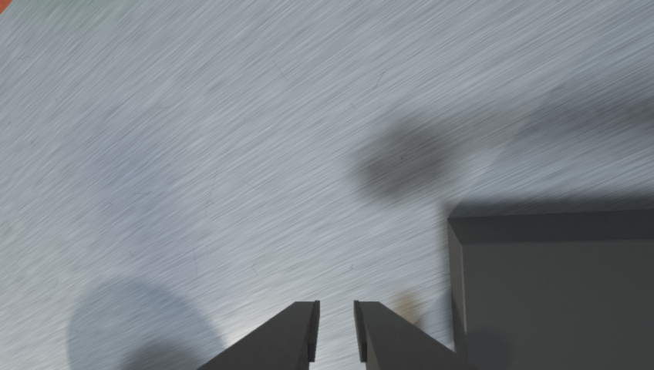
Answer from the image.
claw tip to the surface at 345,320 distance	12.2 cm.
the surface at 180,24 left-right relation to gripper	Left.
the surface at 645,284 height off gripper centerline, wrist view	0.5 cm up.
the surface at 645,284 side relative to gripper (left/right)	Right.
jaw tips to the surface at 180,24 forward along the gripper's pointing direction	9.9 cm.
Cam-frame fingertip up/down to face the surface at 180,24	Up.
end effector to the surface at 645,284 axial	1.8 cm.
